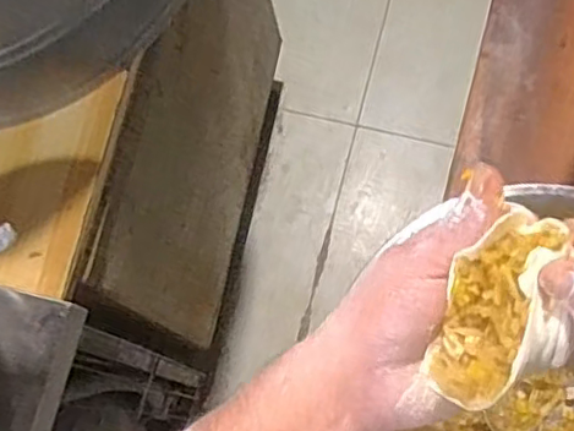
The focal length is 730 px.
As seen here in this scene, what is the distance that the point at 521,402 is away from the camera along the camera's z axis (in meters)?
0.53

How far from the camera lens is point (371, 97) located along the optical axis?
1587 mm

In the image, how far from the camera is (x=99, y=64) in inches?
31.70

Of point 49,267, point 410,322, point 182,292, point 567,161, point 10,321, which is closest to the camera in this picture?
point 410,322

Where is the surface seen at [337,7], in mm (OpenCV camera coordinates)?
(116, -455, 1660)

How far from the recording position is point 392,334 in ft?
1.12

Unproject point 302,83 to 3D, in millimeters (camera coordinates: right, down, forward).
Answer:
(39, -280, 1609)

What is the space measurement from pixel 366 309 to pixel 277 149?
1.23 m

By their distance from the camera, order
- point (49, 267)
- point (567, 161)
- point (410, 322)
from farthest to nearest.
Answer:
point (49, 267), point (567, 161), point (410, 322)

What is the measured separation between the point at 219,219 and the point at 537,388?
78.4cm

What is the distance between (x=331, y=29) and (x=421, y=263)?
1373 mm

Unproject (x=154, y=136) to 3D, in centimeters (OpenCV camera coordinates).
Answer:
(-15.7, -9.3, 91.0)

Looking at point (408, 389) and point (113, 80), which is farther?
point (113, 80)

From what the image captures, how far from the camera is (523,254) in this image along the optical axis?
0.33 m

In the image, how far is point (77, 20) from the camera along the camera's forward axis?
72.7cm

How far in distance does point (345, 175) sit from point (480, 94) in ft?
2.99

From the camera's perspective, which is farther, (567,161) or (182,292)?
(182,292)

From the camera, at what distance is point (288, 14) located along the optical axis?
166.0 cm

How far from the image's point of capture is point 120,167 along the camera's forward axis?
2.695 feet

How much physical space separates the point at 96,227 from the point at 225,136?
454 millimetres

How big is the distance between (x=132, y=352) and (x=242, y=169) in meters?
0.49

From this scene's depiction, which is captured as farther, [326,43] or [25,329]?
[326,43]

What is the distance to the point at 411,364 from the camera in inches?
13.68
